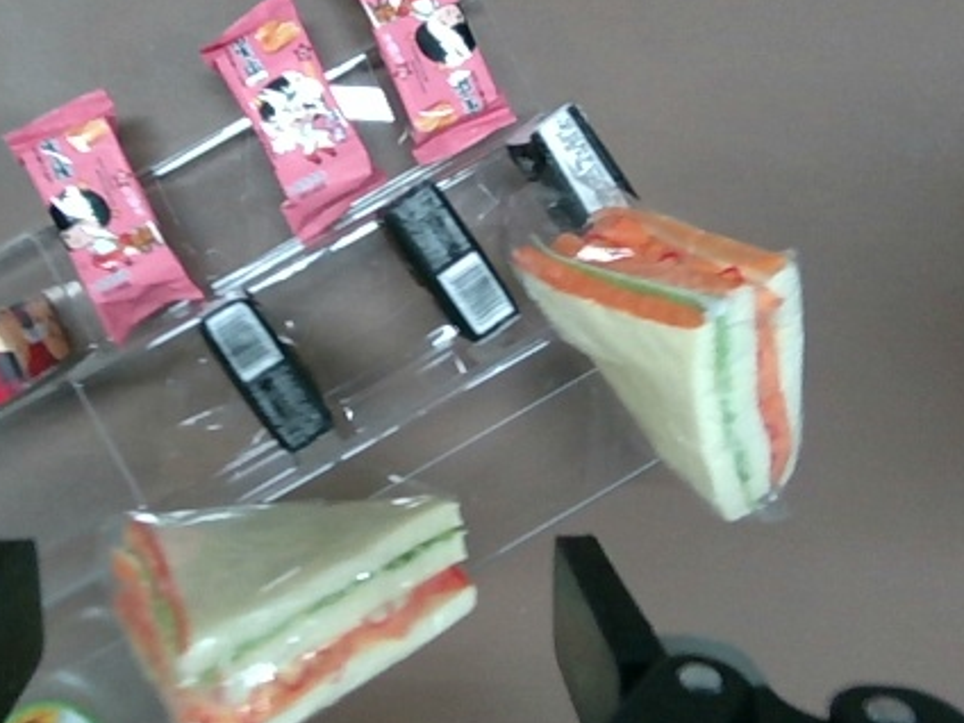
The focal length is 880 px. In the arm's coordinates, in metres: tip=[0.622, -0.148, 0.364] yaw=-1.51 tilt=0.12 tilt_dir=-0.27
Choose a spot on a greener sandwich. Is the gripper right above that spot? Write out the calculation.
Greener sandwich: at (296, 619)
Where the gripper would land: (324, 327)
Offset right in the picture ≈ -0.010 m
Offset up in the picture ≈ -0.077 m
Picture right, in the arm's axes = (cos(yaw), sin(yaw)) = (cos(-1.51), sin(-1.51)) = (0.061, -0.998)
Picture up, in the arm's axes = (-sin(yaw), cos(yaw)) = (0.998, 0.061)
Move = offset right · picture right + offset up · picture up = -0.010 · (0.061, -0.998) + (-0.077) · (0.998, 0.061) = (-0.077, 0.005) m
Goal = tip + move = (0.622, -0.148) + (-0.077, 0.005) = (0.545, -0.143) m
Distance to move = √((-0.077)² + 0.005²) = 0.077 m
Lined up (within 0.02 m)? 0.077 ≥ 0.02, so no
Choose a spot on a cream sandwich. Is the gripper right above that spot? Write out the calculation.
Cream sandwich: at (680, 346)
Where the gripper would land: (324, 327)
Offset right in the picture ≈ 0.119 m
Offset up in the picture ≈ 0.015 m (measured in the arm's xy plane; from this camera angle, the point appears below the landing spot)
Picture right, in the arm's axes = (cos(yaw), sin(yaw)) = (cos(-1.51), sin(-1.51)) = (0.061, -0.998)
Picture up, in the arm's axes = (-sin(yaw), cos(yaw)) = (0.998, 0.061)
Move = offset right · picture right + offset up · picture up = 0.119 · (0.061, -0.998) + 0.015 · (0.998, 0.061) = (0.022, -0.118) m
Goal = tip + move = (0.622, -0.148) + (0.022, -0.118) = (0.644, -0.266) m
Distance to move = √(0.022² + (-0.118)²) = 0.120 m
Lined up (within 0.02 m)? 0.120 ≥ 0.02, so no
